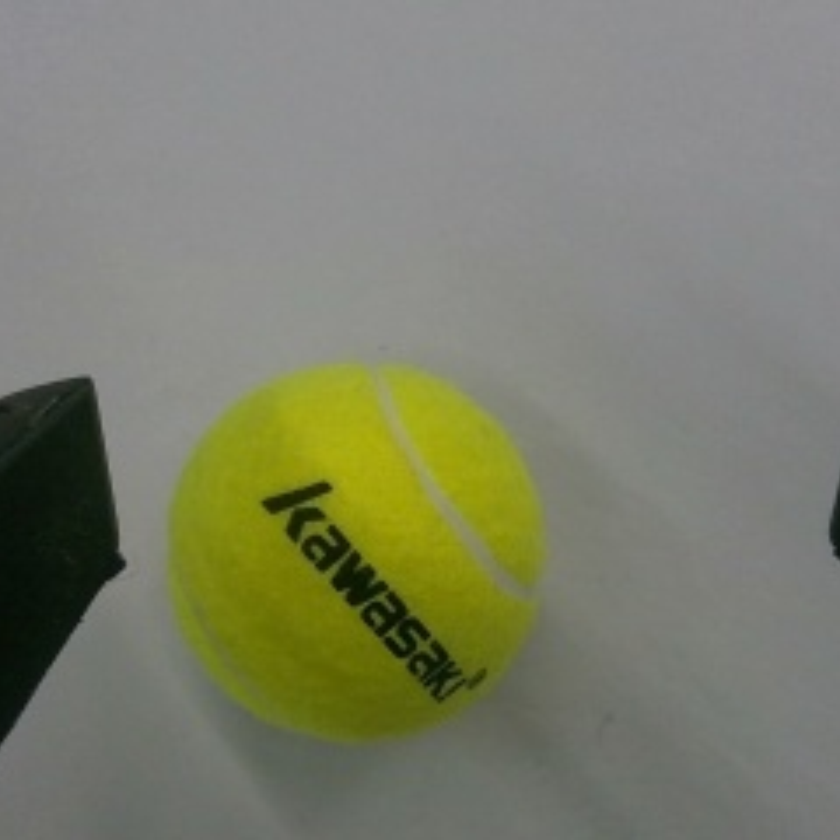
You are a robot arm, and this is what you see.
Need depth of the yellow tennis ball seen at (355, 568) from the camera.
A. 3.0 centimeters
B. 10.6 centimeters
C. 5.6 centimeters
B.
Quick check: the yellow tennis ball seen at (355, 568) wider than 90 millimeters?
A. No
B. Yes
A.
